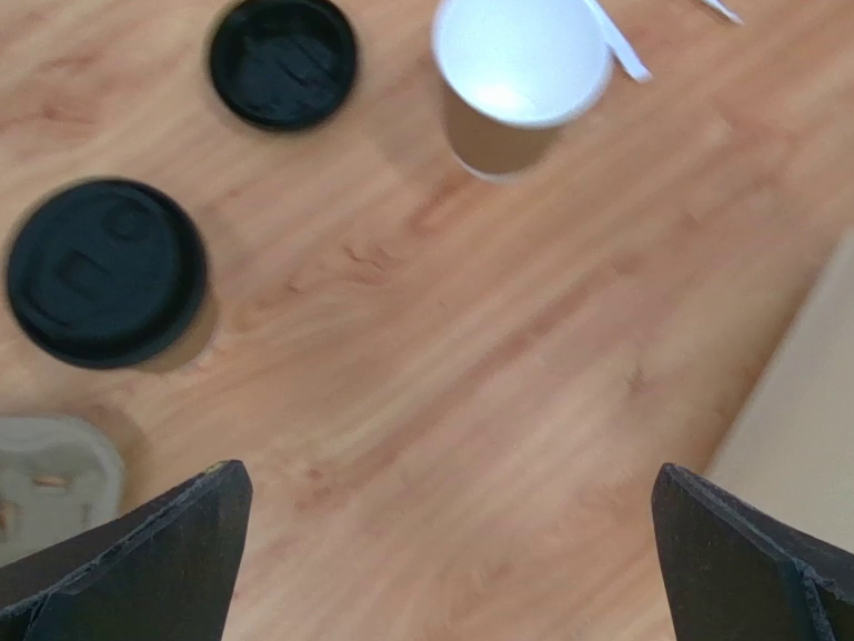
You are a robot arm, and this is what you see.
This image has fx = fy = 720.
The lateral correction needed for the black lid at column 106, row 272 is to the left.
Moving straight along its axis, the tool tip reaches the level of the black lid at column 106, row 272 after 15.8 cm.
